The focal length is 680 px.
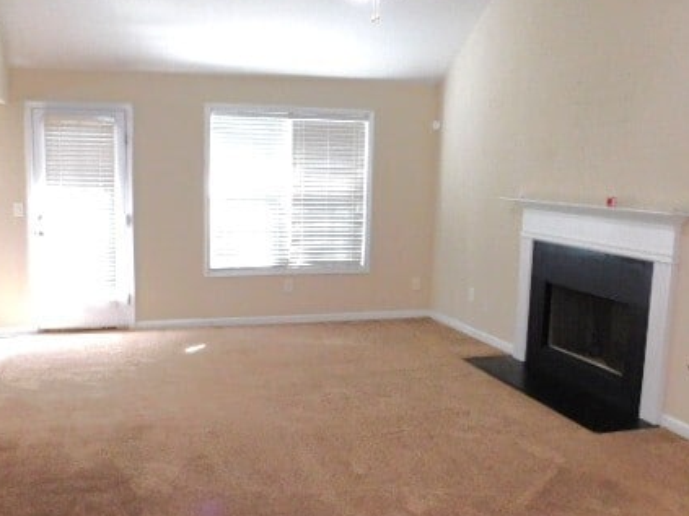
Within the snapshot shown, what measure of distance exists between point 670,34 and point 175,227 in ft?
13.9

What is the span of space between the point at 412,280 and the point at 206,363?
270cm

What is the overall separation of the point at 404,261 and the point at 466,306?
91 cm

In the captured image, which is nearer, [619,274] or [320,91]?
[619,274]

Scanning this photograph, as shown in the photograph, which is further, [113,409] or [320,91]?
[320,91]

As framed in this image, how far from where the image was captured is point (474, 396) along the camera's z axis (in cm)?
467

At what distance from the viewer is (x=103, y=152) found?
600cm

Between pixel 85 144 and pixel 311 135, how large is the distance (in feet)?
7.00

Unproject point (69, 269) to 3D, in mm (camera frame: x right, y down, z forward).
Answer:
(-2527, 105, 6033)

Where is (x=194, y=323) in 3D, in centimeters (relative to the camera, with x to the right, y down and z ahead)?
(-145, 63, 645)

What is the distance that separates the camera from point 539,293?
5.32 metres

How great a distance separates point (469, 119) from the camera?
20.8 ft

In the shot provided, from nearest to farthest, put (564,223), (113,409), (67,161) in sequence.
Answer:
(113,409), (564,223), (67,161)

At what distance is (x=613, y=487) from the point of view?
3.39m

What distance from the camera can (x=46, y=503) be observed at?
2.93m

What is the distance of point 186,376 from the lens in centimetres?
487

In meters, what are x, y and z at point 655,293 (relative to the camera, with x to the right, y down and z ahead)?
(1.86, 0.22, 4.24)

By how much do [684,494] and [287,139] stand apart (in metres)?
4.51

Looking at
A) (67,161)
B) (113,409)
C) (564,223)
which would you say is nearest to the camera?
(113,409)

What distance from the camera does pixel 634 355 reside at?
4418 mm

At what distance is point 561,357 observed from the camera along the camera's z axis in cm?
512

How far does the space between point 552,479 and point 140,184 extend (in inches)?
171

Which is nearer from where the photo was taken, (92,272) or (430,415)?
(430,415)
